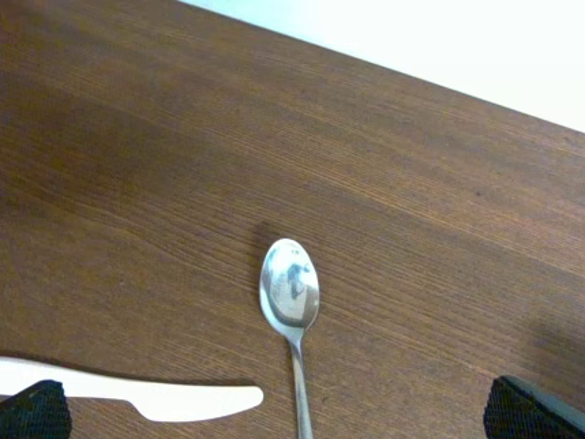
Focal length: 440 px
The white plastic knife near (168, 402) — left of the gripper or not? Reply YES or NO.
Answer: YES
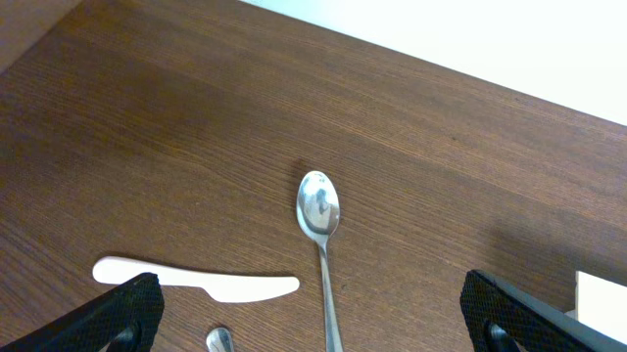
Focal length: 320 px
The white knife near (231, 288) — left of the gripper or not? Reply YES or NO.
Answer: YES
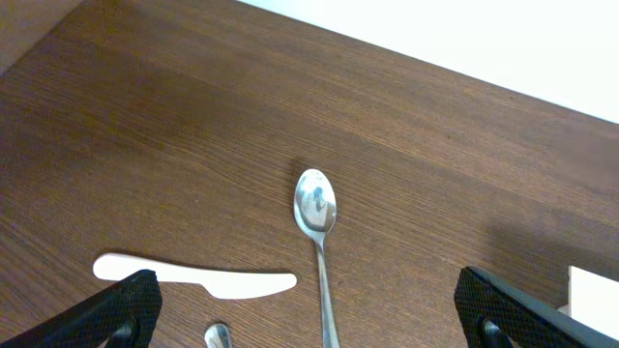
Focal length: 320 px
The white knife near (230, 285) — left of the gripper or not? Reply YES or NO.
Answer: YES
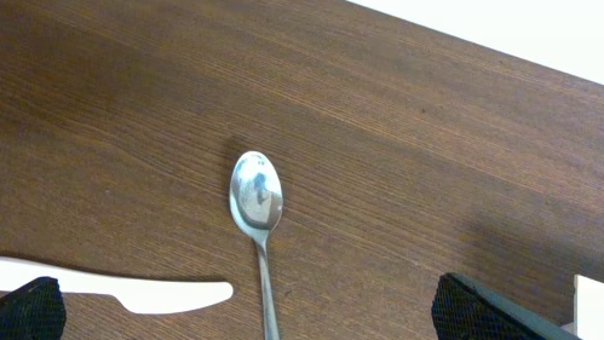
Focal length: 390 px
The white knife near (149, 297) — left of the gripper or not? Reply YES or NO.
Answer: YES
